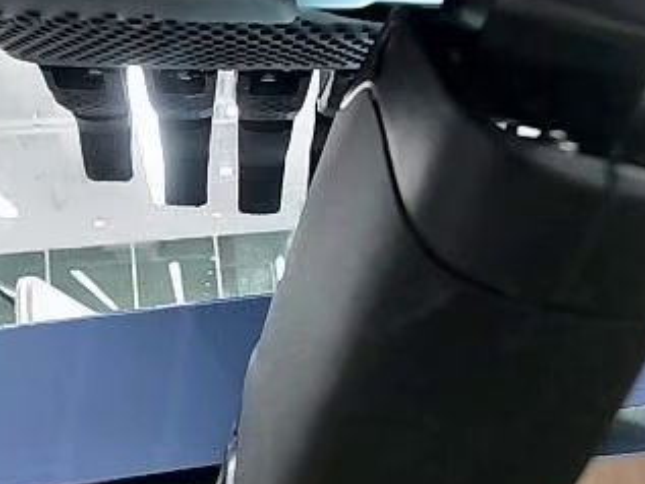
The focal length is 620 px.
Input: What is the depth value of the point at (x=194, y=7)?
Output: 64 mm
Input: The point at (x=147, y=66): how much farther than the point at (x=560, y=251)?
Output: 53 mm
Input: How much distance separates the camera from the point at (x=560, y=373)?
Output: 62 mm
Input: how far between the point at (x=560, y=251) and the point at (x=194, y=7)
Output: 44 mm
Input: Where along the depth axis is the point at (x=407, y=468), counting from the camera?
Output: 70 mm
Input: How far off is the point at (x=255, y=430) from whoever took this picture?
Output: 81 mm
